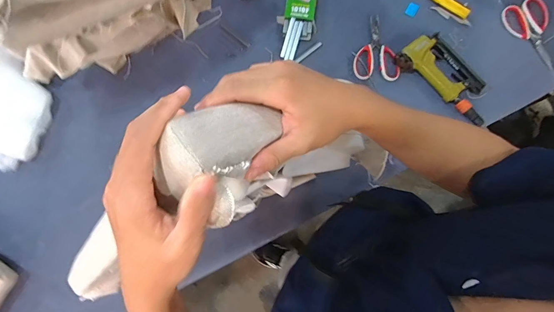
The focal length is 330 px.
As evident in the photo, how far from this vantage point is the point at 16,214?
80.0 cm

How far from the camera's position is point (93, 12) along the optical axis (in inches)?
24.52

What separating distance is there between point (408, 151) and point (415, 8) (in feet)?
2.12

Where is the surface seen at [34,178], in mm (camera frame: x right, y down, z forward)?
(-606, 57, 820)

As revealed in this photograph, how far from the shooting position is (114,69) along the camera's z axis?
0.83 meters

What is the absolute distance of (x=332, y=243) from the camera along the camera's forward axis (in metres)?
0.55

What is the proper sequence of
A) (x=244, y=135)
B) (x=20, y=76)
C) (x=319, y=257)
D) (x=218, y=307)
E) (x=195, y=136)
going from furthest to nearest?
1. (x=218, y=307)
2. (x=20, y=76)
3. (x=319, y=257)
4. (x=244, y=135)
5. (x=195, y=136)

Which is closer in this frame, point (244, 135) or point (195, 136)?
point (195, 136)

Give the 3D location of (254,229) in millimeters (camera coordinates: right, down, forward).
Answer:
(-53, 173, 775)

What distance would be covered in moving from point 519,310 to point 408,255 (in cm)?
13.4

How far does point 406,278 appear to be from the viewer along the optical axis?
28.6cm

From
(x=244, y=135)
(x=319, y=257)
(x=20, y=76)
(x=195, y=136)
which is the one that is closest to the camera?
(x=195, y=136)

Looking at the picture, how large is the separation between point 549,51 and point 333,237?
0.76m

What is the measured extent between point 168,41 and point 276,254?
94.6 centimetres

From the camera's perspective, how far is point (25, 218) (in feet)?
2.61

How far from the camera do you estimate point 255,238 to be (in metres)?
0.78

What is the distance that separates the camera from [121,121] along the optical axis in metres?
0.85

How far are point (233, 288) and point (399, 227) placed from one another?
1.26 metres

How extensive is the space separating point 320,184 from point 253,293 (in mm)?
990

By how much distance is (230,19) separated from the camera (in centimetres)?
86.5

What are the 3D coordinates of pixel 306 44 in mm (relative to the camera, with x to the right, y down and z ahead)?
(76, -283, 838)

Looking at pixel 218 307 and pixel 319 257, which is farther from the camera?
pixel 218 307

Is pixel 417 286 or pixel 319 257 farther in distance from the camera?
pixel 319 257
